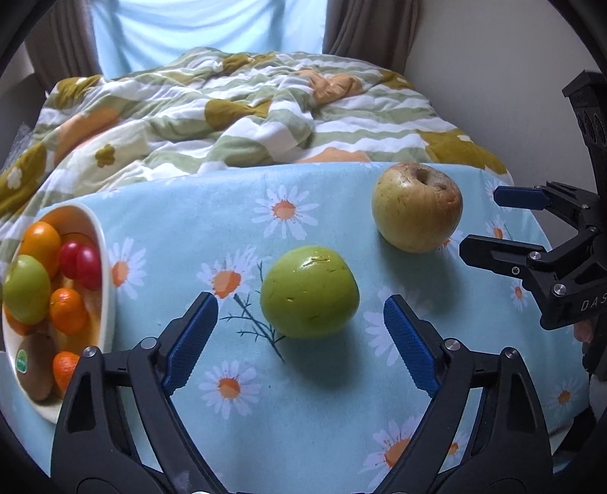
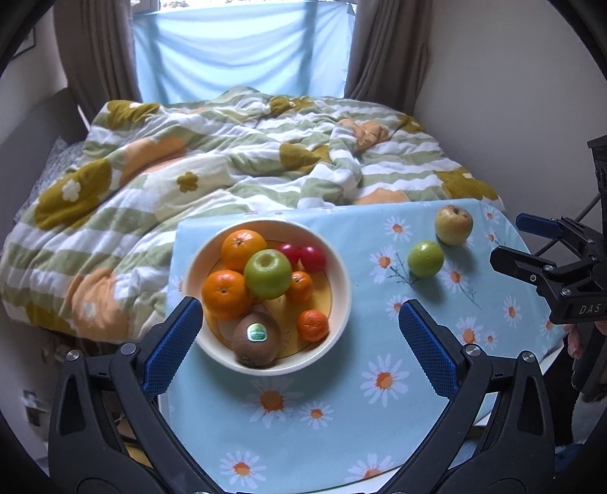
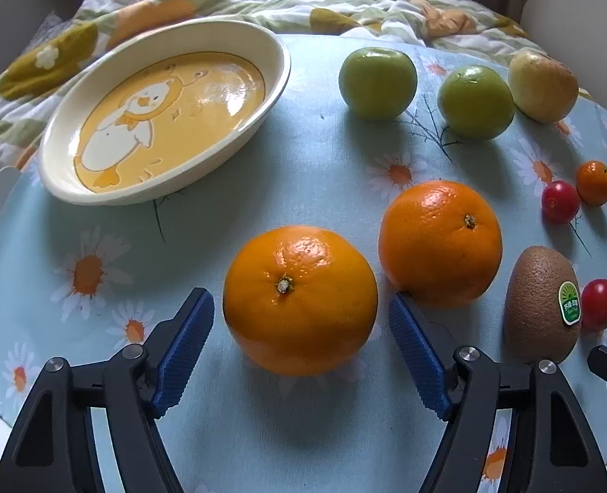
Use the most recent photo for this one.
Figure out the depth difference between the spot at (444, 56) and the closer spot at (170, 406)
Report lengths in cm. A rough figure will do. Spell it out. Sixteen centimetres
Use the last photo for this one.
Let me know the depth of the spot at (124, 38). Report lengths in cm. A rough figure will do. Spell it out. Fifty-two centimetres
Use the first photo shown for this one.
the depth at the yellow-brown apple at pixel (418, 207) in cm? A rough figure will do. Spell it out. Thirteen centimetres
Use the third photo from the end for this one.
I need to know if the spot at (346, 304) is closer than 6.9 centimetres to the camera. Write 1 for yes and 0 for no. 0
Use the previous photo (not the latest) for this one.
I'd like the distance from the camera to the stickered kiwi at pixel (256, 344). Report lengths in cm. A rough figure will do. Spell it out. Twenty-one centimetres
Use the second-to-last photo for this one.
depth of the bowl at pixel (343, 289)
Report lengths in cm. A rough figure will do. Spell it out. Twenty-seven centimetres
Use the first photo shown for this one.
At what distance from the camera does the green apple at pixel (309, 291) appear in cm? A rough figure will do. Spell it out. Eleven centimetres
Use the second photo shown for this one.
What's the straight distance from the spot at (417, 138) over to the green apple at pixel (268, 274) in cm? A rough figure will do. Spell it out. One hundred one centimetres
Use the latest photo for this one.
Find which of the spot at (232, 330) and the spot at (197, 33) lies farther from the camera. The spot at (197, 33)
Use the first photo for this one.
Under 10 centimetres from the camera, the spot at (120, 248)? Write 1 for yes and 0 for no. 0
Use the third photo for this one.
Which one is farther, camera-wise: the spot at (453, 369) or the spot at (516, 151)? The spot at (516, 151)
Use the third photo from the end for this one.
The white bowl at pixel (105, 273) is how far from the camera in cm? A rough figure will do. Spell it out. Eleven centimetres
